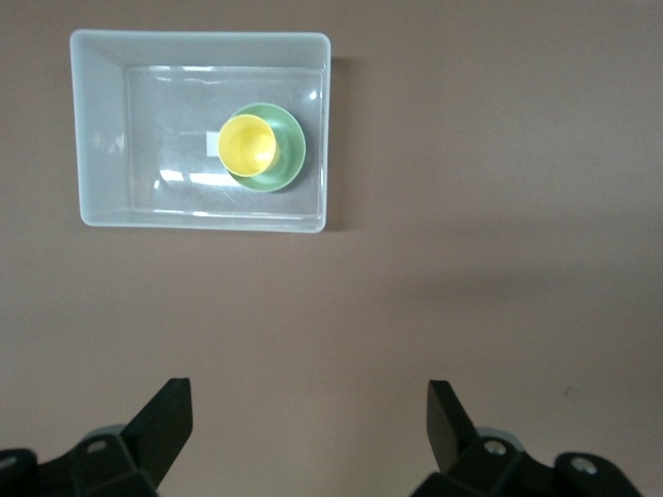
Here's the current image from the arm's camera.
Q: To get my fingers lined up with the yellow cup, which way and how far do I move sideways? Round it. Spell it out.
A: Ten centimetres to the left.
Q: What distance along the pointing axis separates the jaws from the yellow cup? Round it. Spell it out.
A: Thirty-seven centimetres.
